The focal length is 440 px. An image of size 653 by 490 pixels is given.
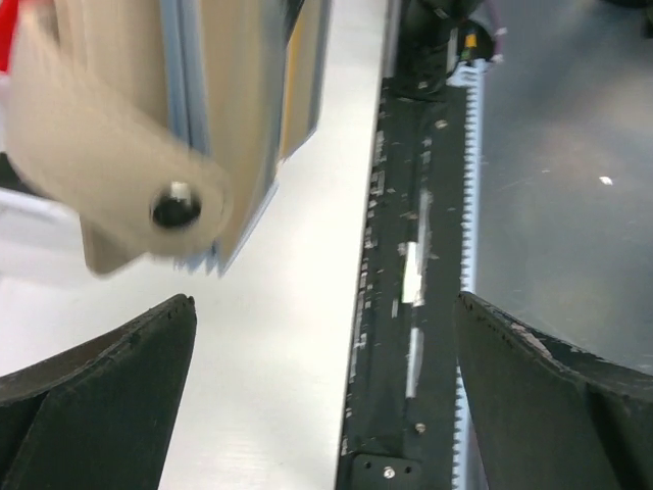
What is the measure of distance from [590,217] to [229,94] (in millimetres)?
553

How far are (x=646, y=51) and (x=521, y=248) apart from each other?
1.236 feet

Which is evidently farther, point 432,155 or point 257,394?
point 432,155

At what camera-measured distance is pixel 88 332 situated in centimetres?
43.4

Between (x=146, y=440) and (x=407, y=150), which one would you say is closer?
(x=146, y=440)

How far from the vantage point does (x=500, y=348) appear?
0.350 ft

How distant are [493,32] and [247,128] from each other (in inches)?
23.40

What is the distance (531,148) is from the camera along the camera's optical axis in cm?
55.4

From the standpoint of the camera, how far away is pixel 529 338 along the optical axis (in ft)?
0.327

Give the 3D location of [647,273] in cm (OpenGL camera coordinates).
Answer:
(38.8, -3.4, -52.6)

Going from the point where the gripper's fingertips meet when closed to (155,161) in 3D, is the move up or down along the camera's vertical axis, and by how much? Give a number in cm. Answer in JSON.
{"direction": "up", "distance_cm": 3.5}

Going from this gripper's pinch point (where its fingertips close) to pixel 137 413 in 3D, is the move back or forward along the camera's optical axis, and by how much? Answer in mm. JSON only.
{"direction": "back", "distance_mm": 46}

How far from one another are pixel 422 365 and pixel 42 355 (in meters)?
0.378

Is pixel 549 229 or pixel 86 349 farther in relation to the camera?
pixel 549 229

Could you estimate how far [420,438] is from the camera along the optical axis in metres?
0.442

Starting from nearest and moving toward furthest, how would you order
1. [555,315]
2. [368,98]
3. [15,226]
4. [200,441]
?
[200,441]
[15,226]
[555,315]
[368,98]

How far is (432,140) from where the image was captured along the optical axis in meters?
0.537

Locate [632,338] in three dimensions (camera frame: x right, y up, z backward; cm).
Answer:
(35.1, -10.7, -50.1)

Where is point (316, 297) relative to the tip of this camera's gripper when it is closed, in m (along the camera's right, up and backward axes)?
(-0.009, -0.037, -0.323)

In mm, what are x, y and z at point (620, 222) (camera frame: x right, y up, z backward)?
(365, 29, -542)

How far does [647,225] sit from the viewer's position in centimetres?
54.5

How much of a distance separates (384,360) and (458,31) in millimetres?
442

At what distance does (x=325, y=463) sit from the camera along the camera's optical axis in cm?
42.9

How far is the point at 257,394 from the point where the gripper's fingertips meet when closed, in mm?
324

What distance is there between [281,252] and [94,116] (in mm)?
404

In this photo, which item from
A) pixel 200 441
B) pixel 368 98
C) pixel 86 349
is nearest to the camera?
pixel 86 349

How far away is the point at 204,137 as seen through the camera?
101mm
